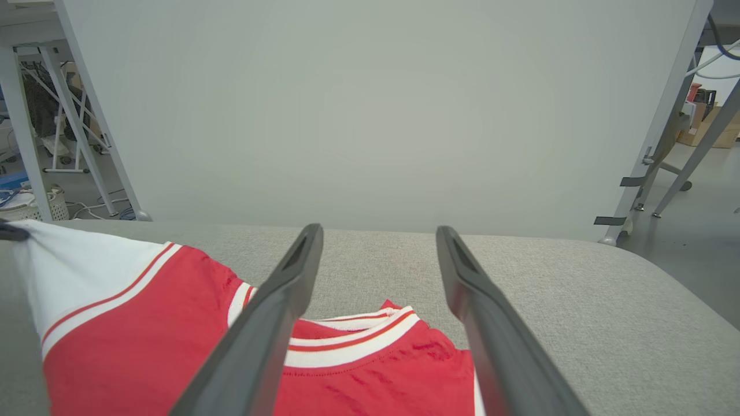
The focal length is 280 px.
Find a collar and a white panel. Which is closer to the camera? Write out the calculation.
Collar: pixel (352, 340), depth: about 20.9 cm
White panel: pixel (370, 104), depth: about 55.3 cm
Compare the depths: 20.9 < 55.3
Answer: collar
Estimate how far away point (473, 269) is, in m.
0.09
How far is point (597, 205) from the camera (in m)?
0.59
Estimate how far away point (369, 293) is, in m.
0.30
